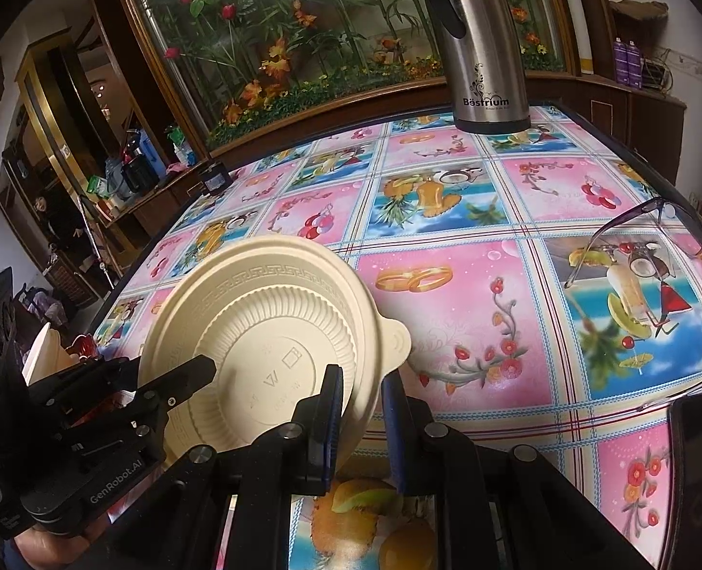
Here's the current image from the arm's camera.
(1) If I'm looking through this camera, how far away is the point at (x=362, y=286) (inches)?
Solution: 5.2 inches
(2) If I drew a straight line from the point at (x=434, y=100) to the point at (x=455, y=193), how long would it be (inches)?
Solution: 38.9 inches
(3) Give me the depth of the point at (x=434, y=100). Answer in inches.
Solution: 38.5 inches
